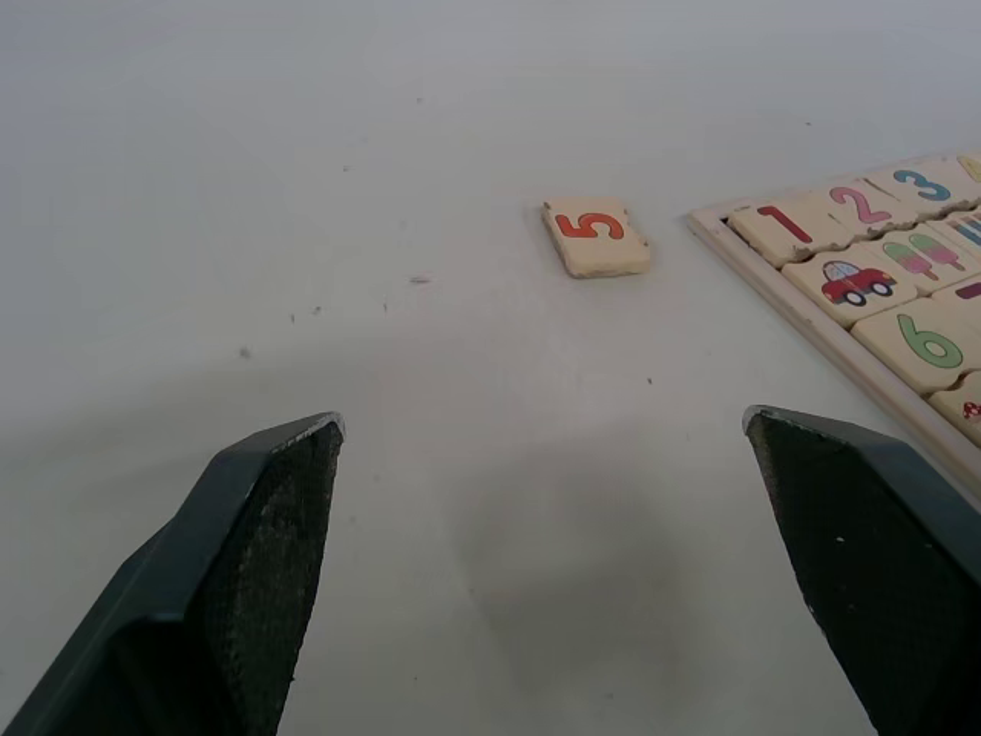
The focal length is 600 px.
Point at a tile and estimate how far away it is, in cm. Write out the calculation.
Location: (595, 238)
Opposite edges: (553, 239), (638, 234)
Apparent size = sqrt((638 - 553)^2 + (239 - 234)^2) = 85 px
Real size: about 2.8 cm
Distance from the camera = focal length * real size / apparent size = 600 * 2.8 / 85 = 19.8 cm
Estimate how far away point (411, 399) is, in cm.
14.5
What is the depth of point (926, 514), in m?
0.06
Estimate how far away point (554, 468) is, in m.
0.14
